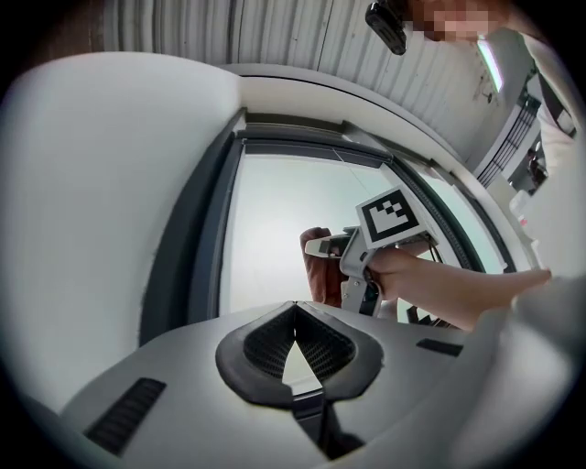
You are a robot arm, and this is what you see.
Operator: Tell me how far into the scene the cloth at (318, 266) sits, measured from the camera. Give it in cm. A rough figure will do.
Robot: around 23 cm
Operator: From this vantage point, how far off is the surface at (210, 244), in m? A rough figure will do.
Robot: around 0.20 m
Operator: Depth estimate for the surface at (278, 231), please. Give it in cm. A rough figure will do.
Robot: around 35 cm
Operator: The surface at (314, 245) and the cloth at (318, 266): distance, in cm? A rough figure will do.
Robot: around 4 cm
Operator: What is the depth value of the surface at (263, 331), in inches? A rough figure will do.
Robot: around 3 in
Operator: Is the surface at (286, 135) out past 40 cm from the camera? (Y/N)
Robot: Y
